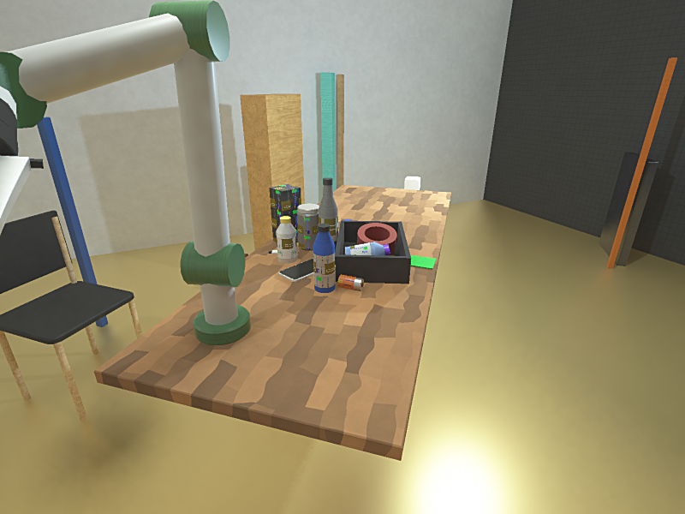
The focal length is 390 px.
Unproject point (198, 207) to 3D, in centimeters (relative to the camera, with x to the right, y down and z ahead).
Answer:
(-26.2, -8.9, 70.3)

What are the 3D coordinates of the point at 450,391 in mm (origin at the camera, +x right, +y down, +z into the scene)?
(547, 681, 1958)

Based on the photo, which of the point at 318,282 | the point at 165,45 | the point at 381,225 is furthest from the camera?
the point at 381,225

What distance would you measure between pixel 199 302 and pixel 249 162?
185.3 centimetres

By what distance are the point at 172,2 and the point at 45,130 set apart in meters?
1.891

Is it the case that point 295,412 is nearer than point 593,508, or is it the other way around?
point 295,412

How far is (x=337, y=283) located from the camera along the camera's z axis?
3.277 ft

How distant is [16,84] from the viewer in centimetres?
47.7

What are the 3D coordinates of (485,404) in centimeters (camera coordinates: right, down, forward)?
(69.0, 71.5, 187.9)

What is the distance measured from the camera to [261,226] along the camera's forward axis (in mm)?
2779

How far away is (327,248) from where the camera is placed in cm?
93.9

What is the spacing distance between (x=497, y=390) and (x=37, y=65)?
2.100 meters

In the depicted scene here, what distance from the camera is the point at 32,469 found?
1.556m

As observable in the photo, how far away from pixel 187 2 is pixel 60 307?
1.745 metres

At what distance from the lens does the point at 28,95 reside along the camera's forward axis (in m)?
0.493

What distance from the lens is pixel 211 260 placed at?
2.387 ft

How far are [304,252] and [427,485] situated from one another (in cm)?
103.7

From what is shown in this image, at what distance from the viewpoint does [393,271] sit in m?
1.021

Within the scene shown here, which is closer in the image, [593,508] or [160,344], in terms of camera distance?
[160,344]

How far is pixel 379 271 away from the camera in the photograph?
102.3 cm

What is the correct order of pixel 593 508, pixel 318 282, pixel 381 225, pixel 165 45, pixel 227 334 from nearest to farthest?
pixel 165 45, pixel 227 334, pixel 318 282, pixel 381 225, pixel 593 508

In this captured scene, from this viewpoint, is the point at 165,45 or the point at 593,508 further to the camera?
the point at 593,508

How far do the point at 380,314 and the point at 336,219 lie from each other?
401mm
